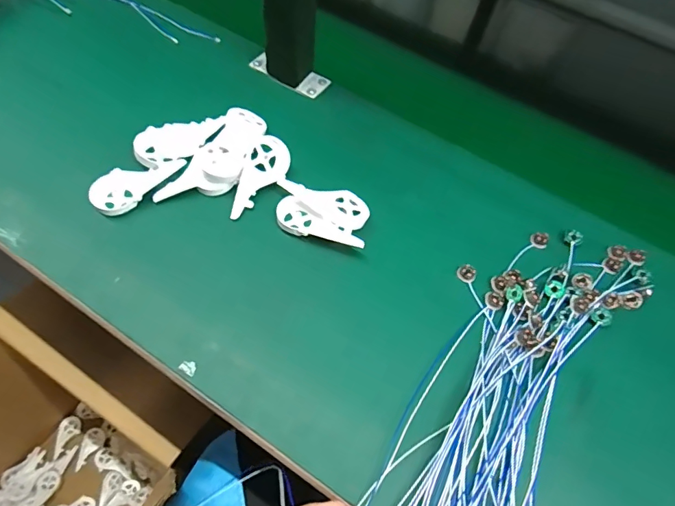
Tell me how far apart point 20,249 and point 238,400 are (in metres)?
0.252

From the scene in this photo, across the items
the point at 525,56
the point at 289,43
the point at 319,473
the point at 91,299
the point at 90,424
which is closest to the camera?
the point at 319,473

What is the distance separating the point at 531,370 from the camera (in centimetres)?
38.4

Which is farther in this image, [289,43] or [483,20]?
[483,20]

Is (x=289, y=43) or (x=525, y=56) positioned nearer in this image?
(x=289, y=43)

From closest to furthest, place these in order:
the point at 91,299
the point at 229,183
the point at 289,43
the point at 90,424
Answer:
the point at 91,299 < the point at 229,183 < the point at 289,43 < the point at 90,424

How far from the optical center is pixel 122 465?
3.126 feet

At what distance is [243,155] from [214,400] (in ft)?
0.801

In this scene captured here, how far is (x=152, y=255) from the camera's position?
0.424 m

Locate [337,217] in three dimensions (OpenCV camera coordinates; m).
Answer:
(-0.001, -0.034, 0.437)

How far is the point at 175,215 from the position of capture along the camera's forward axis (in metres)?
0.448

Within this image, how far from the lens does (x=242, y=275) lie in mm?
427

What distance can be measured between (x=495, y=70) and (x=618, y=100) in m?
0.369

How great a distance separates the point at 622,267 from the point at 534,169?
0.838 meters

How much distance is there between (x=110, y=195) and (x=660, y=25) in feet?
4.461

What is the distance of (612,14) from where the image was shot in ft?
3.986

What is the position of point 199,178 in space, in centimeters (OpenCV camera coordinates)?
(-14.1, -7.5, 45.4)

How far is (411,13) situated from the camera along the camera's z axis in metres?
1.209

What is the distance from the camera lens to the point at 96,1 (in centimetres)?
62.1

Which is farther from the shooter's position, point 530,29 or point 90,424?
point 530,29

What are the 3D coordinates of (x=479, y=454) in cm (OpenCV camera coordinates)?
(11.3, 16.1, 34.4)

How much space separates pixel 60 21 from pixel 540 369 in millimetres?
723

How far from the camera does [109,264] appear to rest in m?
0.413
